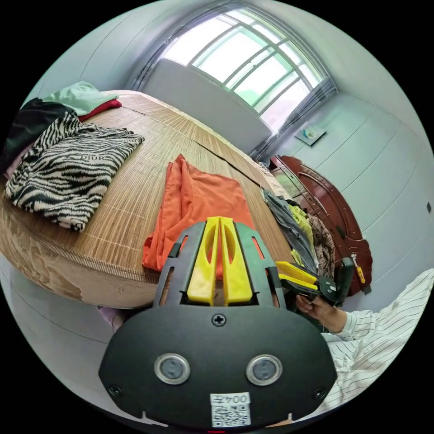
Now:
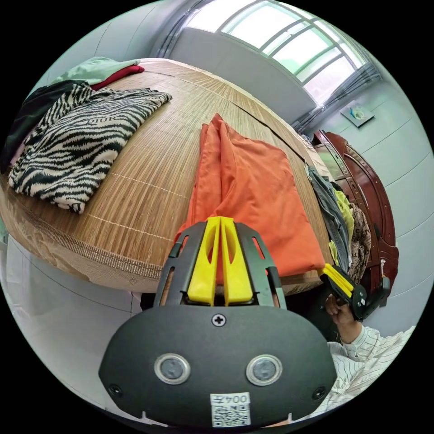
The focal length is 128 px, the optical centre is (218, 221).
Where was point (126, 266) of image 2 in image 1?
[118, 272]
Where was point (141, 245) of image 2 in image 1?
[129, 257]
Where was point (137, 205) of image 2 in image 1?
[124, 228]
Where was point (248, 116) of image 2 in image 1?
[207, 152]
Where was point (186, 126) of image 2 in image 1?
[156, 167]
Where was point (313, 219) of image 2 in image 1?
[271, 233]
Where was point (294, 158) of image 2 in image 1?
[250, 184]
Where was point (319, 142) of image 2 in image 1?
[275, 166]
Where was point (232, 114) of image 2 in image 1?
[193, 152]
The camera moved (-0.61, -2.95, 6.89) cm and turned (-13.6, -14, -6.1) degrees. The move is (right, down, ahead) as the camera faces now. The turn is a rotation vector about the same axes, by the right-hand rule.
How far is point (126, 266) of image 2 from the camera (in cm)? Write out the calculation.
Same point in image 1: (118, 272)
Lens distortion: too large to triangulate
Depth ≈ 11.7 cm
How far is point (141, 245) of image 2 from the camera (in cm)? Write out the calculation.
Same point in image 1: (129, 257)
Lens distortion: too large to triangulate
Depth ≈ 13.5 cm
